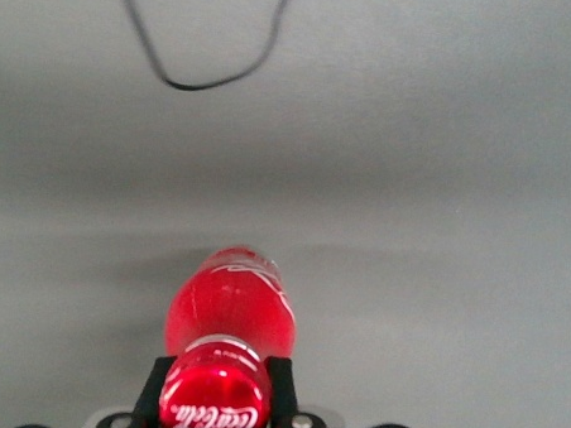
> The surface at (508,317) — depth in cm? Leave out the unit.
38.8
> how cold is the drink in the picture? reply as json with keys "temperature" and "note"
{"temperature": null, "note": "can't tell the temperature from a photo"}
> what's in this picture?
a red coca-cola bottle held between black gripper fingers against a plain grey surface, with a dark cable looping down at the top.
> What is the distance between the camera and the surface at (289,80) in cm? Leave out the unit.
35.7
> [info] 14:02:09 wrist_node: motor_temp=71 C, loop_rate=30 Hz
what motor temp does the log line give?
71 c
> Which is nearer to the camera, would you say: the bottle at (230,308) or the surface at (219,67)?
bottle at (230,308)
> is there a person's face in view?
no, there isn't
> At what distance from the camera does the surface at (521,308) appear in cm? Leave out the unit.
38.8
